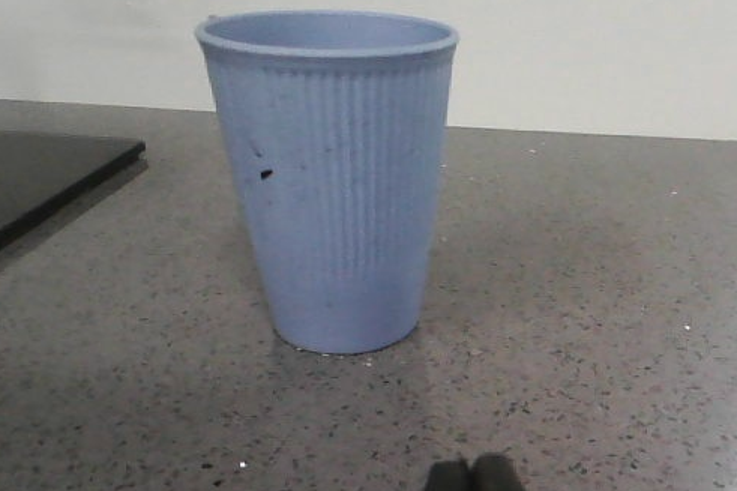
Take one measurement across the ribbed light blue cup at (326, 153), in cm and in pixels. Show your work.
Physical span: about 12.8 cm
Edges: (326, 11), (326, 353)
Span in the image = 353 - 11 = 342 px
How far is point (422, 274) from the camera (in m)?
0.277
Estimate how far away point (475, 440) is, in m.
0.230
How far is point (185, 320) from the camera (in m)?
0.288
